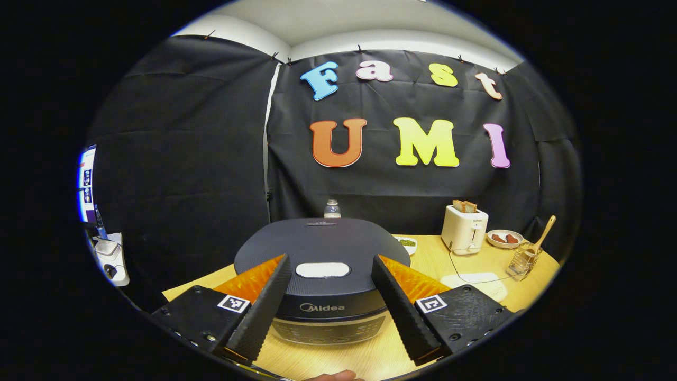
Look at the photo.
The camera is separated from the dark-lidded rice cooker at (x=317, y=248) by 19.0 cm.
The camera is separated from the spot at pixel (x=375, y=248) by 19.0 cm.
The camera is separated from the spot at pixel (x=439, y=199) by 70.3 cm.
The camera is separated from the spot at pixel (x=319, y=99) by 82.3 cm.
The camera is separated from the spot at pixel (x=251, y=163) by 84.5 cm.
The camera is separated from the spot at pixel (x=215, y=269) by 63.9 cm.
